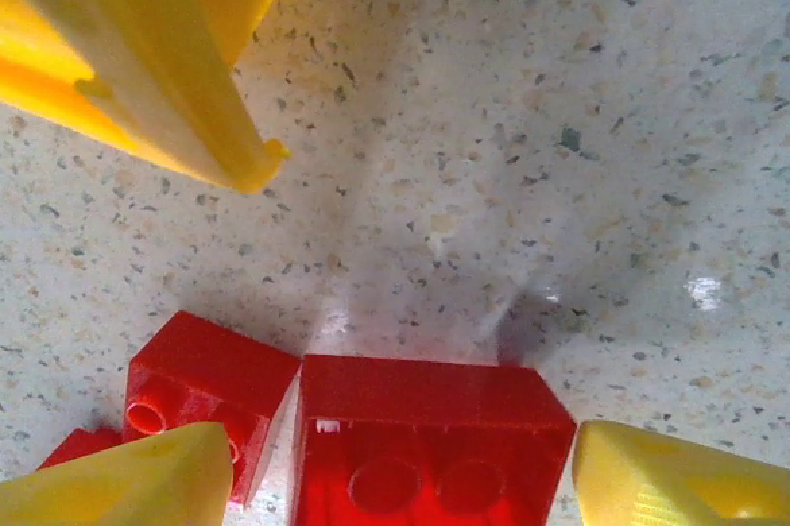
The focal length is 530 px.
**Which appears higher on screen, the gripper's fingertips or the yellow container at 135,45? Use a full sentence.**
The yellow container at 135,45 is higher in the camera image.

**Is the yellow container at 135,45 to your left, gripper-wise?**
Yes

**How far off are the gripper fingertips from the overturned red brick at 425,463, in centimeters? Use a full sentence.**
Distance from the claw tips to the overturned red brick at 425,463 is estimated at 0.5 cm.

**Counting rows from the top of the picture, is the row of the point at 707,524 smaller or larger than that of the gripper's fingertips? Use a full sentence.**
The row number is larger for the point at 707,524.

